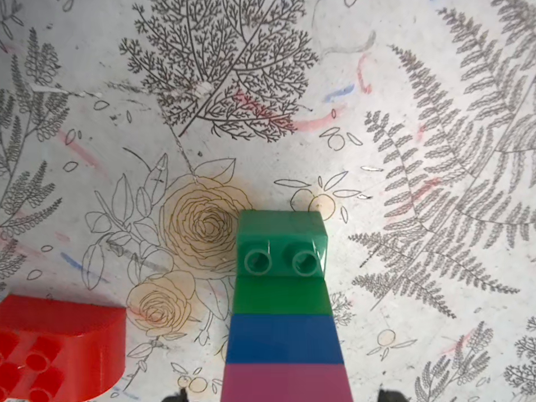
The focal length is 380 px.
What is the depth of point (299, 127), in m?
0.136
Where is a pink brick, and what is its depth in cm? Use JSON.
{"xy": [279, 399], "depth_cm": 9.1}
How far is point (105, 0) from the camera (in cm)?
12.0
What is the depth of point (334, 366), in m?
0.100
